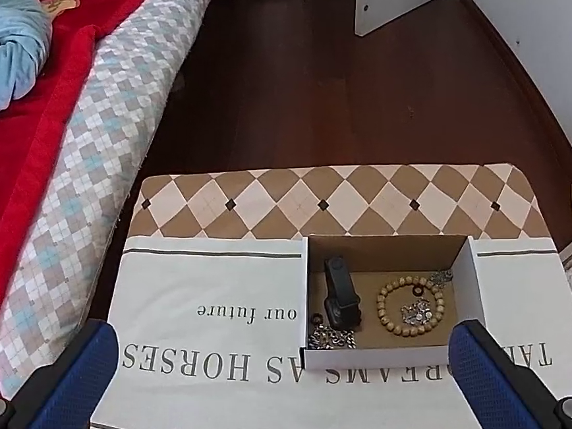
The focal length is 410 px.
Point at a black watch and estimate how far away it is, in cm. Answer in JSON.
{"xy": [340, 294], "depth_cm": 39.0}
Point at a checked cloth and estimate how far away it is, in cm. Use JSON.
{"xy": [211, 390], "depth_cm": 38.1}
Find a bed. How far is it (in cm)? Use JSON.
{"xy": [67, 126], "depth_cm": 61.5}
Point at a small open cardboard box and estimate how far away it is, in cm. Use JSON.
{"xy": [475, 283], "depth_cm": 36.7}
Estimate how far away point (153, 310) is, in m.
0.441
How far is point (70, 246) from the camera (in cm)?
49.9
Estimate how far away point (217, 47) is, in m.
1.657
